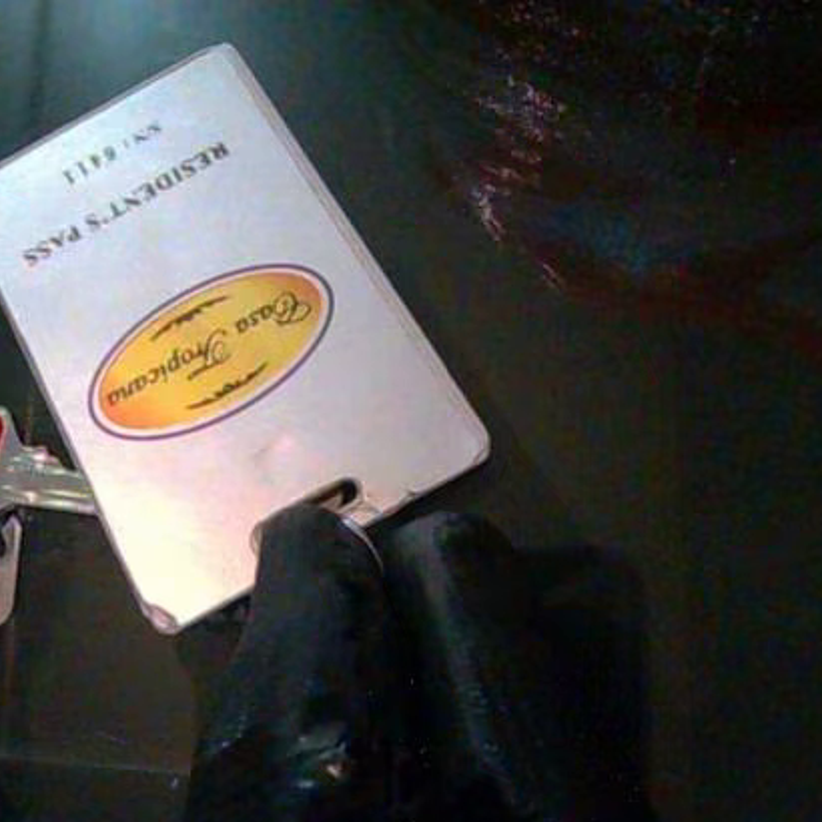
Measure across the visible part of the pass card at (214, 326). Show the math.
Physical span ≈ 5.6 cm
Edges: (55, 414), (364, 244)
Span in the image = √((364 - 55)² + (414 - 244)²) = 353 px
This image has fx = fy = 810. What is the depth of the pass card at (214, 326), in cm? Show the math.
Depth = focal length × physical span / span in the image = 810 × 5.6 / 353 = 12.8 cm
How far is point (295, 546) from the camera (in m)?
0.088
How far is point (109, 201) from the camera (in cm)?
14.1
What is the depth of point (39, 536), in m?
0.144
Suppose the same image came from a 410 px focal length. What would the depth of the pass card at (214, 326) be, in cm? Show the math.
Depth = focal length × physical span / span in the image = 410 × 5.6 / 353 = 6.5 cm
